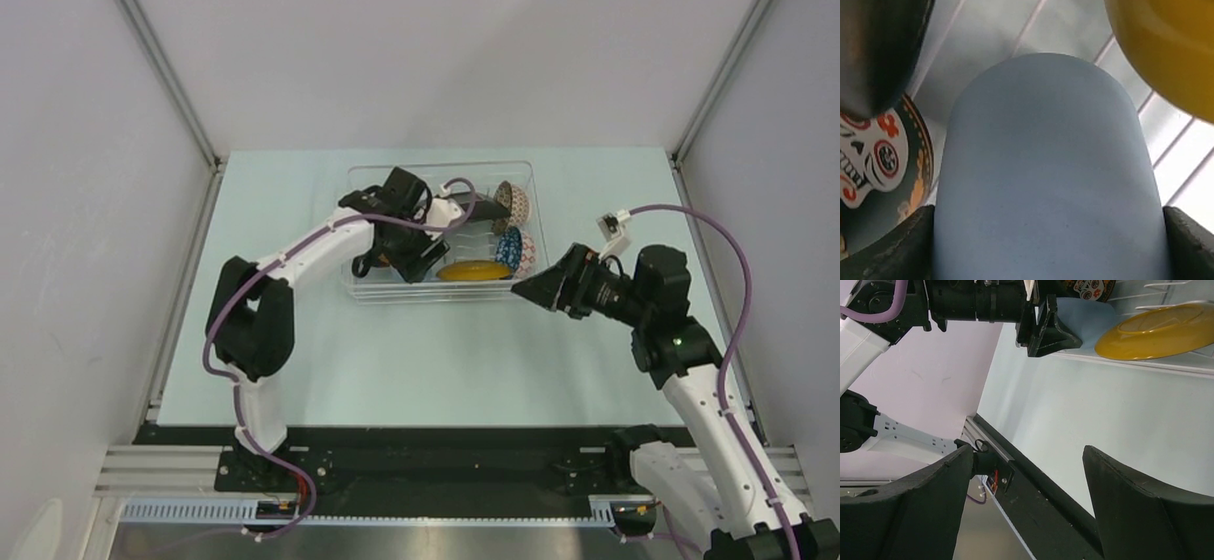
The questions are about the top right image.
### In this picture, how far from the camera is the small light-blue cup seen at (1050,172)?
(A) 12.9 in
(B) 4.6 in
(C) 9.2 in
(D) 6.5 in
(B) 4.6 in

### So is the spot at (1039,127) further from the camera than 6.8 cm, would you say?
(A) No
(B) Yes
(B) Yes

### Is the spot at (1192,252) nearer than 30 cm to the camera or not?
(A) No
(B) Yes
(B) Yes

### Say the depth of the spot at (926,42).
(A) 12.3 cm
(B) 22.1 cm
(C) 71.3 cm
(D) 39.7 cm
(B) 22.1 cm

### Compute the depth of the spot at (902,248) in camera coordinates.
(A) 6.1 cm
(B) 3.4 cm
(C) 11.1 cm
(C) 11.1 cm

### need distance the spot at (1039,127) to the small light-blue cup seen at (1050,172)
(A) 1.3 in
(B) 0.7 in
(B) 0.7 in

